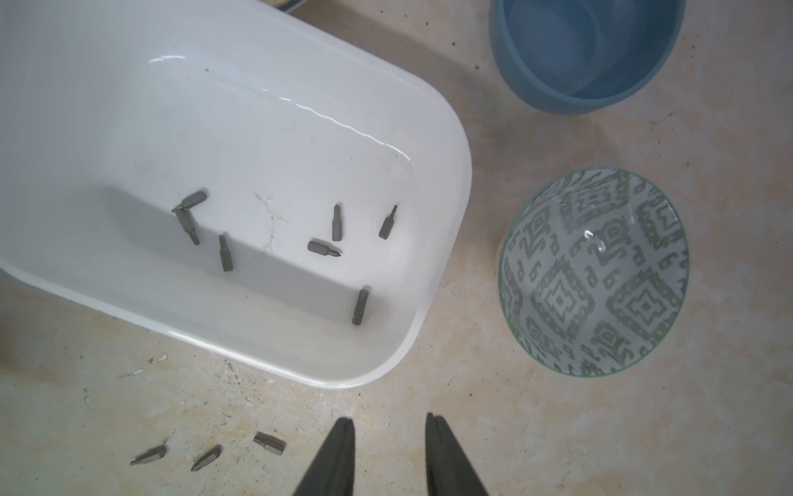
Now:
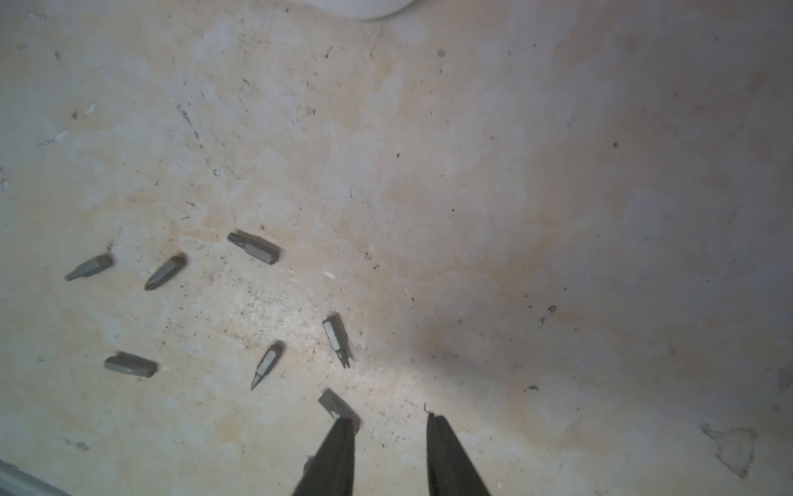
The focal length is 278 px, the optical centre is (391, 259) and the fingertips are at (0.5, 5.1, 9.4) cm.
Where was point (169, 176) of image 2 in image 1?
[214, 399]
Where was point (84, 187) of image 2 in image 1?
[151, 403]
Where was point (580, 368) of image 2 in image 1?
out of view
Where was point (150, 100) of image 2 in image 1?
[207, 355]
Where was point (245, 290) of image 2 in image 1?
[260, 467]
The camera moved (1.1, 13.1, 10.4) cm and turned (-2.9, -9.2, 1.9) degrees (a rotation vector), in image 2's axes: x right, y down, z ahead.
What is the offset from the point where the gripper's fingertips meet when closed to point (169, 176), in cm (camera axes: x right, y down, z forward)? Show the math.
Match in image 1: (214, 399)
Lens distortion: small, but non-square pixels can throw off triangulation
Depth by eye ≈ 13.5 cm
Right of the camera ≈ -10.8 cm
Down from the camera ≈ -3.8 cm
From the fingertips = (right, down, depth) - fingertips = (-10.8, -3.8, 13.5) - (0.5, 5.1, 9.4) = (-11.3, -8.9, 4.1) cm
Between the fingers? no
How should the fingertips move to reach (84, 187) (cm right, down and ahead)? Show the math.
Match in image 1: (151, 403)
Lens distortion: small, but non-square pixels can throw off triangulation
Depth by eye ≈ 14.0 cm
Right of the camera = (x - centre x) · depth / focal length = (84 - 391) · 14.0 / 278 = -15.5 cm
Down from the camera = (y - centre y) · depth / focal length = (187 - 259) · 14.0 / 278 = -3.6 cm
From the fingertips = (right, down, depth) - fingertips = (-15.5, -3.6, 14.0) - (0.5, 5.1, 9.4) = (-16.0, -8.7, 4.6) cm
Between the fingers? no
